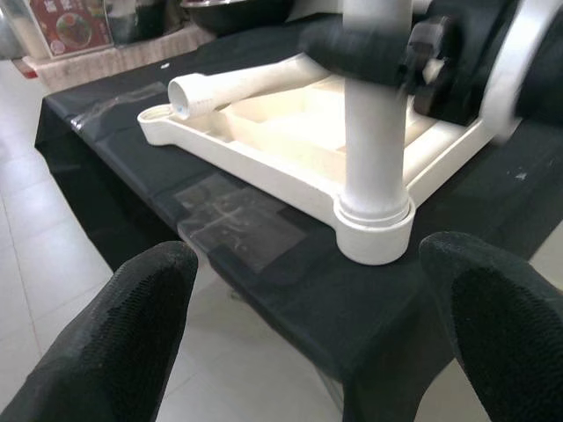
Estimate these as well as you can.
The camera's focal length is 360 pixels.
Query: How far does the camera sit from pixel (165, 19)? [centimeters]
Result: ~88.6cm
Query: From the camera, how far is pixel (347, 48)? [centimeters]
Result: ~16.1cm
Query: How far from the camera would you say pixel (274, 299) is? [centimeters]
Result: ~24.0cm
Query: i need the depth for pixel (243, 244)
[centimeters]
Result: ~28.1cm
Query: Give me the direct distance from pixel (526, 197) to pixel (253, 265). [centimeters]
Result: ~22.9cm
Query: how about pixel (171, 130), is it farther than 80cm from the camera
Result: No
